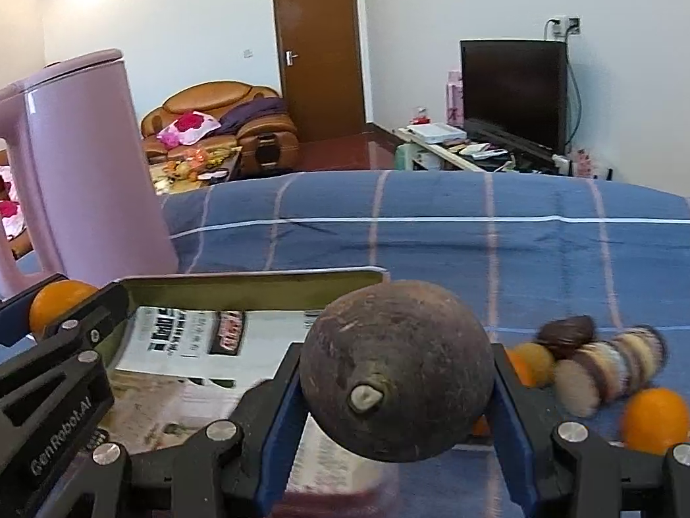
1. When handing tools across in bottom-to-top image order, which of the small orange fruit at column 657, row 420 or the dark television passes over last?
the dark television
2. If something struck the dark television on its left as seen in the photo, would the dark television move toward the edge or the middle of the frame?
the edge
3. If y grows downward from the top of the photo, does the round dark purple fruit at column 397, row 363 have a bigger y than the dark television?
yes
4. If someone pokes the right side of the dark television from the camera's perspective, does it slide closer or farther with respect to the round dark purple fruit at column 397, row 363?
closer
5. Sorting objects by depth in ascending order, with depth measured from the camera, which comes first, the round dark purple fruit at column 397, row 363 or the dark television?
the round dark purple fruit
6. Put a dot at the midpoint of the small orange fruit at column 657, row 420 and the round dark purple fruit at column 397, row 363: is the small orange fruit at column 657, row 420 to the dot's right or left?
right
